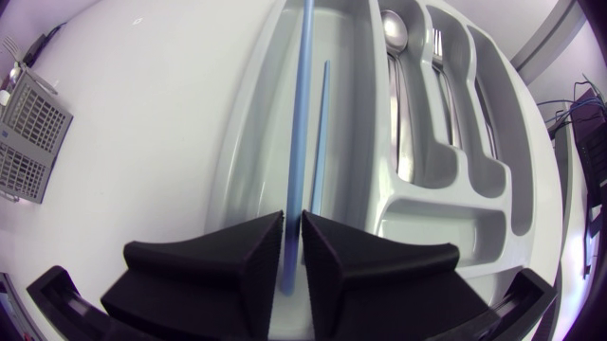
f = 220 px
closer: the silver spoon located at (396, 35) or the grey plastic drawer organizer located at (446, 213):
the grey plastic drawer organizer
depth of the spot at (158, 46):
8.1 inches
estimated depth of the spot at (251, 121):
5.0 inches
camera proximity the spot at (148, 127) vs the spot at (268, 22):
the spot at (268, 22)
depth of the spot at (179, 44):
8.1 inches
